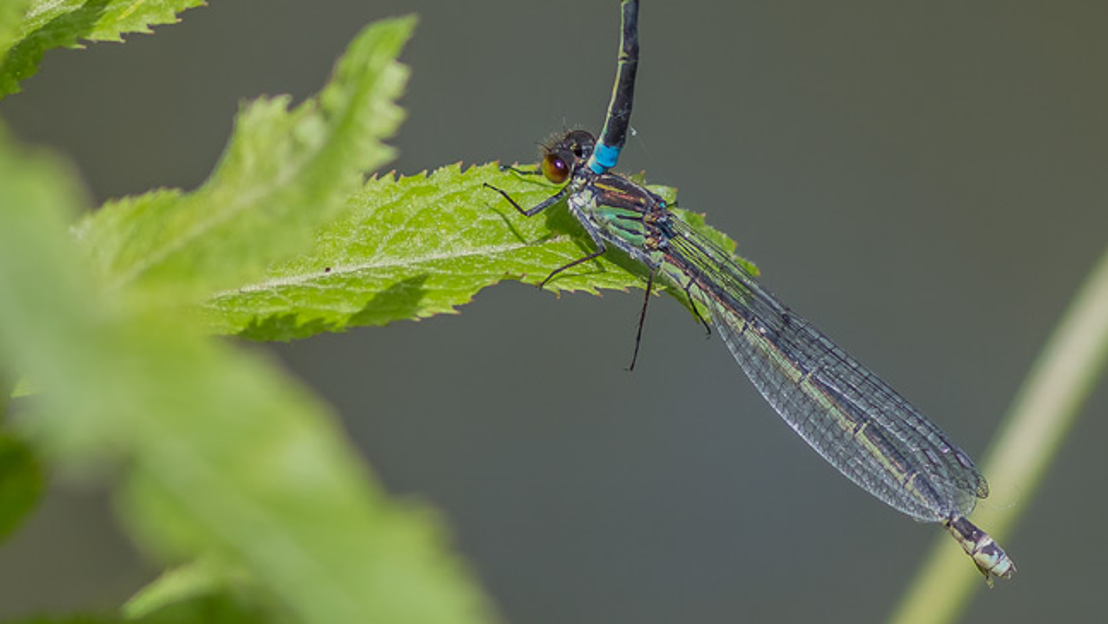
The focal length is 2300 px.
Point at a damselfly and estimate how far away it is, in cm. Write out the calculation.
Position in the image: (780, 352)
Opposite edges: (547, 151), (1012, 561)
Size in the image = sqrt((1012 - 547)^2 + (561 - 151)^2) = 620 px
True size: about 3.2 cm
Depth = focal length * true size / size in the image = 2300 * 3.2 / 620 = 11.9 cm
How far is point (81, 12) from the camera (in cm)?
7.0
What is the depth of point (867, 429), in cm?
12.2
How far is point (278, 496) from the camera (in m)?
0.052
